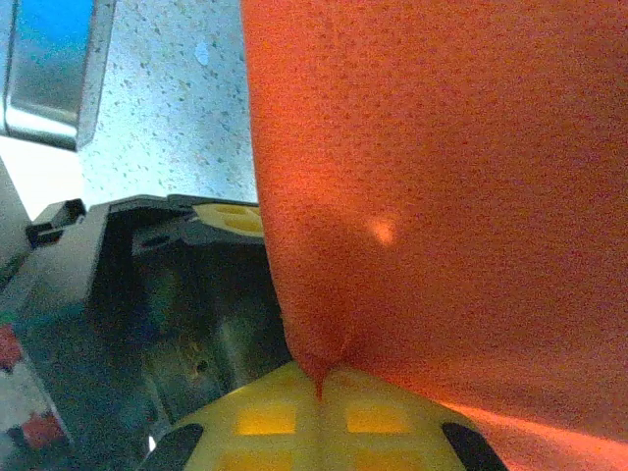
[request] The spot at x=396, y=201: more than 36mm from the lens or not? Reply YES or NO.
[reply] YES.
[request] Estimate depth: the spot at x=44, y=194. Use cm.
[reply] 29.8cm.
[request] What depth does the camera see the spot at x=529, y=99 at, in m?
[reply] 0.078m.
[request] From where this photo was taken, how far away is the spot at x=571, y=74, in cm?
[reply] 7.7cm.
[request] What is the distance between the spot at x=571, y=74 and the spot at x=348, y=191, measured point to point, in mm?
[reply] 51mm.
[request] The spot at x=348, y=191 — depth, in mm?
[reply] 86mm.
